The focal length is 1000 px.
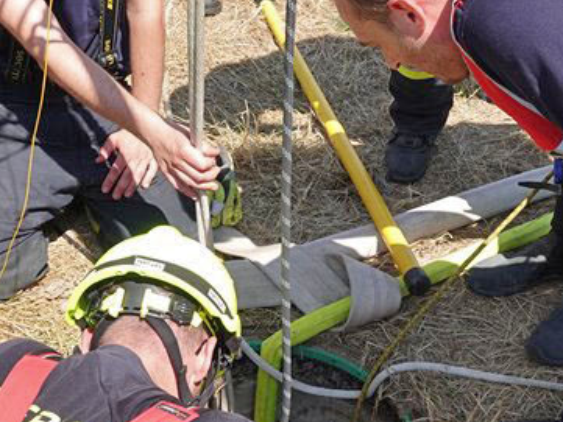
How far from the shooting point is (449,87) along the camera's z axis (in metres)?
4.54

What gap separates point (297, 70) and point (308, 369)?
1751 mm

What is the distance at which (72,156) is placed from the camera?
4.35 metres

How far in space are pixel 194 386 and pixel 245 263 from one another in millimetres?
1507

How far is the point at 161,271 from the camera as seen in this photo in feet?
8.17

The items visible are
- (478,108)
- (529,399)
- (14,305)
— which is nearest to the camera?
(529,399)

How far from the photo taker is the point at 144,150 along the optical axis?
4.10 metres

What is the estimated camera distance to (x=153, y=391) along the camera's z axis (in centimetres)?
221

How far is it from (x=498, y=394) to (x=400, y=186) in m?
1.39

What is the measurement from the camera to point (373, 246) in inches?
163

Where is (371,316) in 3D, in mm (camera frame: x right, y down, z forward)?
(349, 408, 3834)

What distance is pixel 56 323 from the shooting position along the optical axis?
4.03 metres

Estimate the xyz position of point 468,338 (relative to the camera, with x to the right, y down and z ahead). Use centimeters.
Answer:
(71, 48, 374)

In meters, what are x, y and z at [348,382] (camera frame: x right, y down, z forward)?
(0.25, 0.63, 3.69)

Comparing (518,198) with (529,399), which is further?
(518,198)

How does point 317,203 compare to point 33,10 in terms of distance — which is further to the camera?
point 317,203

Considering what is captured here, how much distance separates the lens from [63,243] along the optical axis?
14.6 ft

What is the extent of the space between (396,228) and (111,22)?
57.2 inches

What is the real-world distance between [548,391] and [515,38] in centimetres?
196

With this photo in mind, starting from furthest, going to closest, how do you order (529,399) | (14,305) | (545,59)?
(14,305), (529,399), (545,59)

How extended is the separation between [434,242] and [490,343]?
0.66 meters

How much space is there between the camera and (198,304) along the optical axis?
2.50 metres
